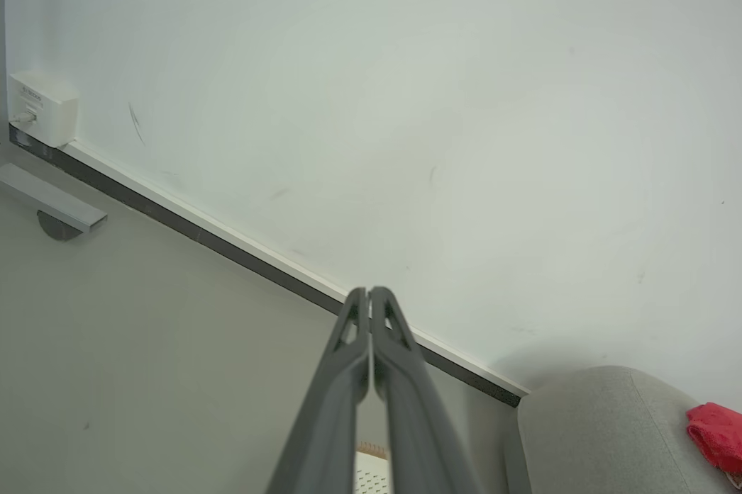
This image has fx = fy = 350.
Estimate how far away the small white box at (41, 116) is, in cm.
57.1
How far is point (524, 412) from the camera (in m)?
0.685
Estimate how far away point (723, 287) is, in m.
0.604
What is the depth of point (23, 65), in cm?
54.3
